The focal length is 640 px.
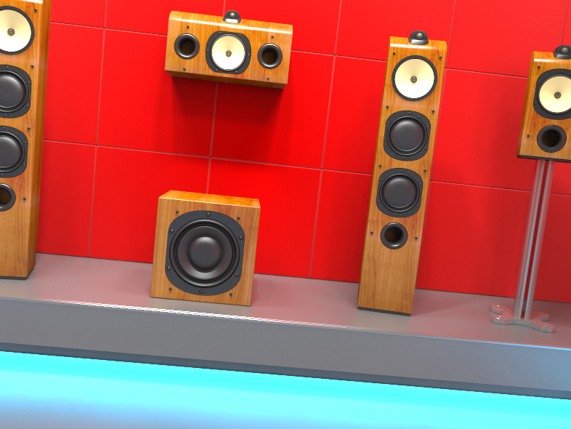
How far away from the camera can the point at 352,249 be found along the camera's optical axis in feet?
9.63

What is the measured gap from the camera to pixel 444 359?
7.18ft

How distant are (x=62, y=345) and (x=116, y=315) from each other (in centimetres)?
21

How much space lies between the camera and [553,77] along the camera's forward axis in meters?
2.36

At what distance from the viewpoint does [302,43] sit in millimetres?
2824

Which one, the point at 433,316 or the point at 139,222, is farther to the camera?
the point at 139,222

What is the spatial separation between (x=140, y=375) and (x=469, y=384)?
1.21 metres

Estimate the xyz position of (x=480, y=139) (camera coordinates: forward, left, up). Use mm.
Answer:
(2914, -877, 338)

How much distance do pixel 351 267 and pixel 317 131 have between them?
63 cm

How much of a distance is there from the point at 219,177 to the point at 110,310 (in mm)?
941

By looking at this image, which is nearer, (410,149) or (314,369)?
(314,369)

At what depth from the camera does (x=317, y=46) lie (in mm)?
2830

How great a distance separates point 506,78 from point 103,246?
6.38 feet

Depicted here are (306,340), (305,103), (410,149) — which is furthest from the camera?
(305,103)

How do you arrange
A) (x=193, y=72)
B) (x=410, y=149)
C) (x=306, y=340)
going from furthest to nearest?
(x=193, y=72) → (x=410, y=149) → (x=306, y=340)

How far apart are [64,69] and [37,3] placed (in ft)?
1.84

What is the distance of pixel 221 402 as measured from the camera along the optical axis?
2.05 meters

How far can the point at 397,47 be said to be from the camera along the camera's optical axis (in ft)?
7.68

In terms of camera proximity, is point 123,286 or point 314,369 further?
point 123,286

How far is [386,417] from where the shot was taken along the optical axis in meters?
2.08

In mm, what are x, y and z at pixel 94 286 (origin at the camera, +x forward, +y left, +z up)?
(2362, 705, -264)

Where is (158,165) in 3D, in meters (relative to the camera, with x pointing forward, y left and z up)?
(2.84, 0.56, 0.22)

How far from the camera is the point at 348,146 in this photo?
2.88 meters
